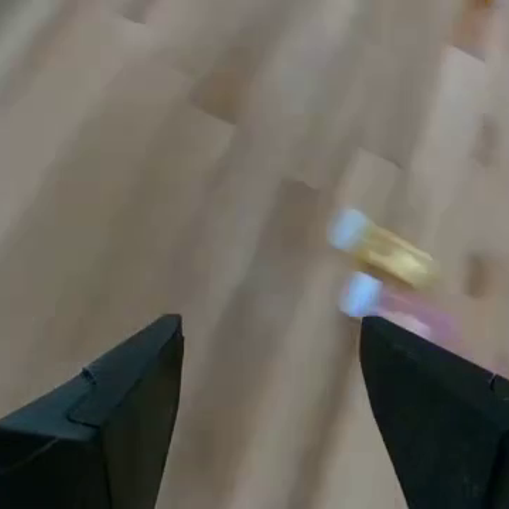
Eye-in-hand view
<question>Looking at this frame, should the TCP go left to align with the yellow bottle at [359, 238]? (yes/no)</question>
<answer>No</answer>
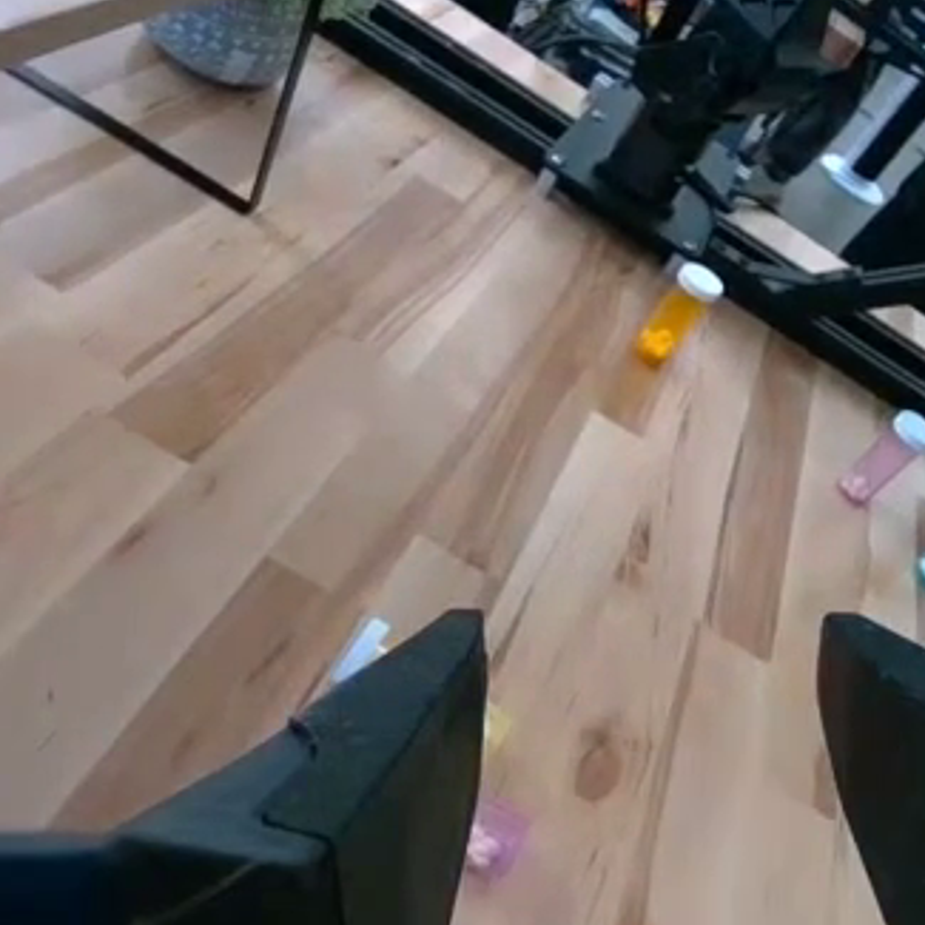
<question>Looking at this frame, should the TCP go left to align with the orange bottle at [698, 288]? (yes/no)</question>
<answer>No</answer>
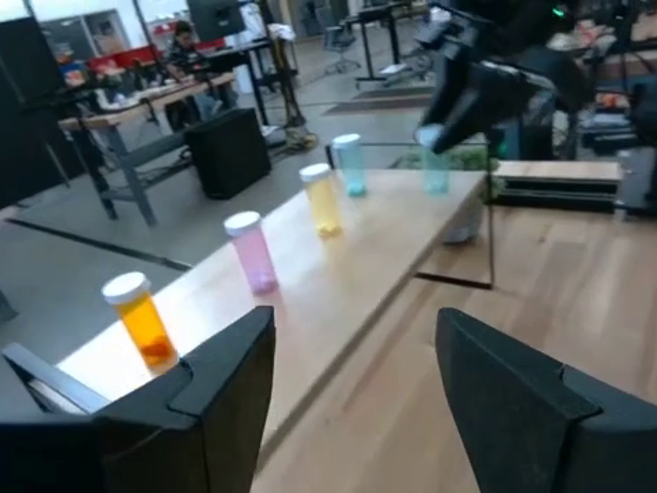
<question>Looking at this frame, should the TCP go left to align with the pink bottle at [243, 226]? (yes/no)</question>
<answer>Yes</answer>
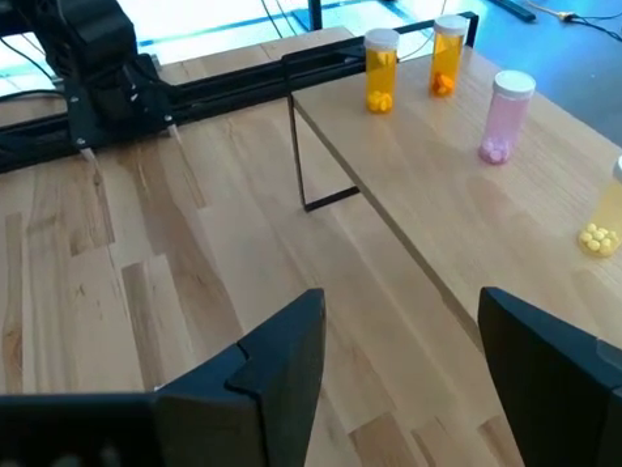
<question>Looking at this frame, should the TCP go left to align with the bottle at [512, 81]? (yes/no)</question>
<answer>No</answer>
